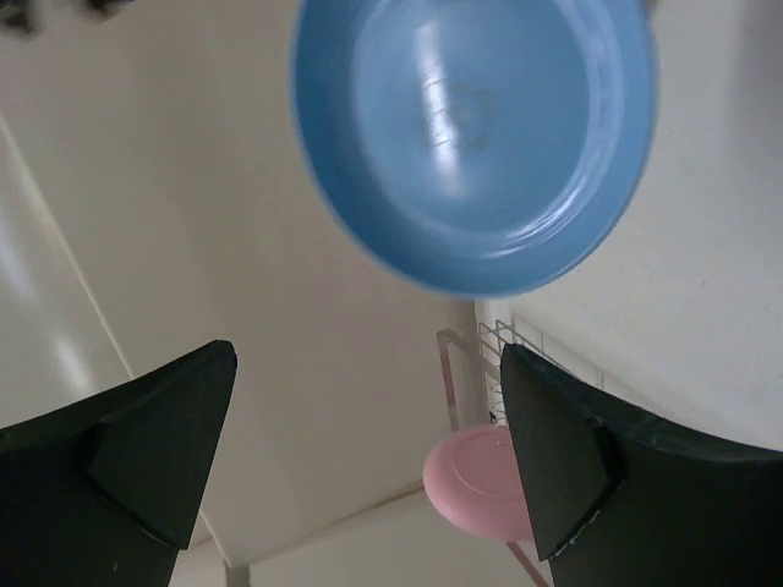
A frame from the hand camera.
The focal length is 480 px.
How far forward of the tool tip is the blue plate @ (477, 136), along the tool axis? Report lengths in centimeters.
14.7 centimeters
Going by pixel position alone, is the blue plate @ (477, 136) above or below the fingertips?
above
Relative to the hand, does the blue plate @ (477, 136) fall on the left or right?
right
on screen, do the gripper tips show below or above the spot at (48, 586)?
above
